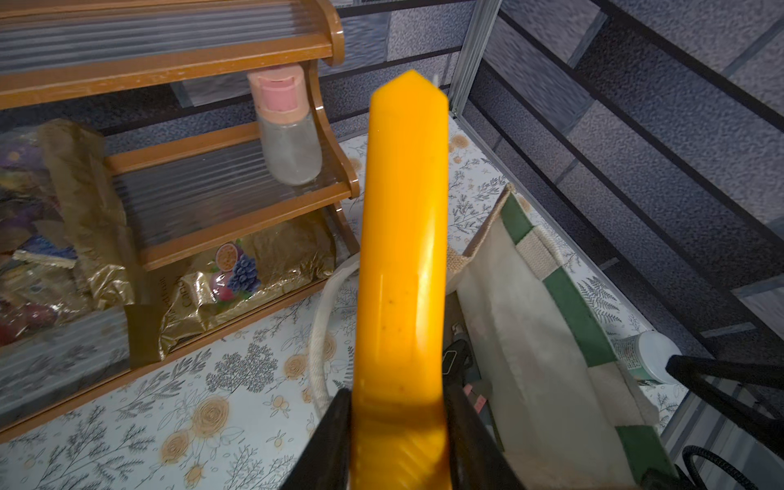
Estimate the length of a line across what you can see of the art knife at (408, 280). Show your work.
True span ≈ 2.6 cm
Edge pixels: (359, 280), (445, 280)
Span in pixels = 445 - 359 = 86 px
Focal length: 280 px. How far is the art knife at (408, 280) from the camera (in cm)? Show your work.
Distance = focal length × true span / span in pixels = 280 × 2.6 / 86 = 8.5 cm
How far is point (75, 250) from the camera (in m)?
0.218
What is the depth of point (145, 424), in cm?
32.4
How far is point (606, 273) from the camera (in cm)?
59.2
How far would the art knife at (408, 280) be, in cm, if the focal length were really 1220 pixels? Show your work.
Distance = focal length × true span / span in pixels = 1220 × 2.6 / 86 = 36.9 cm
